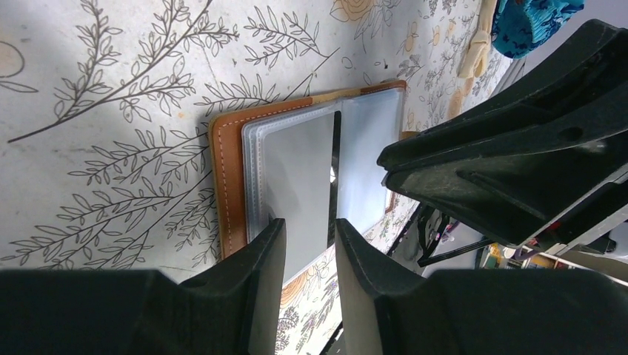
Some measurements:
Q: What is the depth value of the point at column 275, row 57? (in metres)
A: 0.137 m or so.
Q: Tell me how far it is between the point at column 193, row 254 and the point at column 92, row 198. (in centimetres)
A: Estimated: 4.7 cm.
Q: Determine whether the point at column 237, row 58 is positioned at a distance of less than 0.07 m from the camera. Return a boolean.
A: False
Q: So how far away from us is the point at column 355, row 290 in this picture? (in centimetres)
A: It's roughly 7.4 cm from the lens.
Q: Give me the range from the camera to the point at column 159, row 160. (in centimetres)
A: Around 11.2 cm.
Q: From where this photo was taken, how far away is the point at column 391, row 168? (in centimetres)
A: Maybe 16.4 cm.
